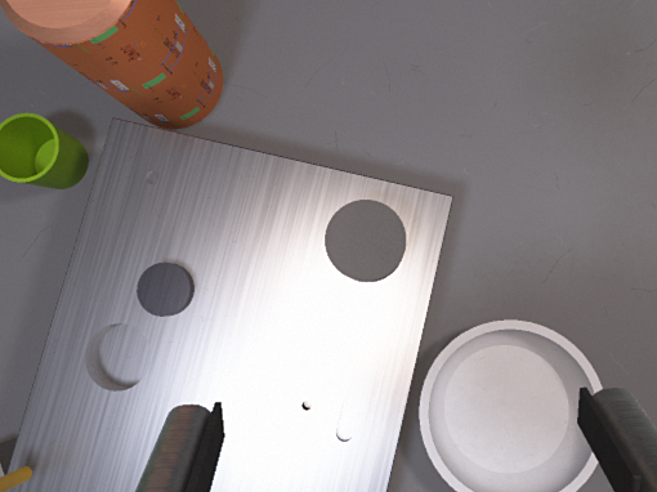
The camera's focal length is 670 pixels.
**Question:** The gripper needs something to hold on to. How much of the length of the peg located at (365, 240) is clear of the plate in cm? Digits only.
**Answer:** 3.2

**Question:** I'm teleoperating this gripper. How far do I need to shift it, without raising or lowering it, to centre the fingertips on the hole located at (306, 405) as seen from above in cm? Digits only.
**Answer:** 4.3

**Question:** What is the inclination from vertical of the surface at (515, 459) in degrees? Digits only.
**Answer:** 90

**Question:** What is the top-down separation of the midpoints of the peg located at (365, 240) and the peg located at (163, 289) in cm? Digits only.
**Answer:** 9.1

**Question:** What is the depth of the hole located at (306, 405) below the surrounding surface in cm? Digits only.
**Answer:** 0.9

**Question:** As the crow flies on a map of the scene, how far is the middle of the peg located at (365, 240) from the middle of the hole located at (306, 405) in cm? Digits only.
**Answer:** 7.4

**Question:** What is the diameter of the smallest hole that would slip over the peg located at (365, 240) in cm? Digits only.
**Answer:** 3.3

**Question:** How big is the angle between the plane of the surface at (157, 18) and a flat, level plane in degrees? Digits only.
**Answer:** 90

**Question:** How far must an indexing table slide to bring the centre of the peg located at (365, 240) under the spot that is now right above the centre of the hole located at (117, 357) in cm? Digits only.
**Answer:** 12.0

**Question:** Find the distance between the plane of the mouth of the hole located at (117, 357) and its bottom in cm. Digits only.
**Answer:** 1.3

